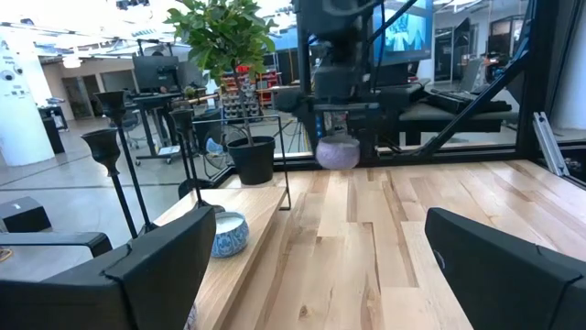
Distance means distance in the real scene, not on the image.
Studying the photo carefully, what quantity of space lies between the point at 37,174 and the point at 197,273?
14.363 feet

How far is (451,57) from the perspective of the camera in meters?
3.122

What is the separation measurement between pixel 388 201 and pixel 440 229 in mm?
435

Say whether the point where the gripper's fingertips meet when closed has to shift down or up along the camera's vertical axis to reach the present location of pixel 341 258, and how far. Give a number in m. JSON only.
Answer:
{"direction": "down", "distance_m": 0.102}

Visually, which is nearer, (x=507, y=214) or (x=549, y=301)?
(x=549, y=301)

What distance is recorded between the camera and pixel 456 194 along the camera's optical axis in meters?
0.514

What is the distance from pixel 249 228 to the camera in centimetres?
41.1

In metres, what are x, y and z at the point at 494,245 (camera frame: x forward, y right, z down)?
(0.076, 0.051, 0.020)

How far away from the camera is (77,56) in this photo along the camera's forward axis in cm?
388.9

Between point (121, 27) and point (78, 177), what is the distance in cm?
200.6

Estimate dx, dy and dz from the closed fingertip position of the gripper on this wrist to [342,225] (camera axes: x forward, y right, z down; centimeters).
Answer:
(35.8, 6.5, 7.1)

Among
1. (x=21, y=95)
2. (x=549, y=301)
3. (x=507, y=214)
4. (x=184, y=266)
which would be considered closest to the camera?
(x=549, y=301)

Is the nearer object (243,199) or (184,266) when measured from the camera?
(184,266)

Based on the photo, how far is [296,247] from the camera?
42.8 centimetres

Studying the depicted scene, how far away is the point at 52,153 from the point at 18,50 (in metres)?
1.311

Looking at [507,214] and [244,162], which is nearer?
[507,214]

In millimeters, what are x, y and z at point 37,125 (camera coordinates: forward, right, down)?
(3598, -3173, -522)

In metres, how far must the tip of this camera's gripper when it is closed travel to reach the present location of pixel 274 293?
0.281

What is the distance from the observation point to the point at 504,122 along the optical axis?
2.406 feet

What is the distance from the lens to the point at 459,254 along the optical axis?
89mm

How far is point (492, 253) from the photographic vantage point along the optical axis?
0.076 m

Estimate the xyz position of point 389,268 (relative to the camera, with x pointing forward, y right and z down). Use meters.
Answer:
(0.366, 0.116, 0.124)

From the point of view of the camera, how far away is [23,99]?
3.461m

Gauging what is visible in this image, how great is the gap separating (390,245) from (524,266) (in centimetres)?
36.0

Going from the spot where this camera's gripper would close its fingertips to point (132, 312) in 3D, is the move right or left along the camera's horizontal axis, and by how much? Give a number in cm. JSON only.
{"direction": "left", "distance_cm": 4.4}

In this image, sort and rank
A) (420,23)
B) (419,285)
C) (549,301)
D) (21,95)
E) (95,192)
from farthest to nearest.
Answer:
(21,95) → (95,192) → (420,23) → (419,285) → (549,301)

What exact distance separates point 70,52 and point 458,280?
16.675 ft
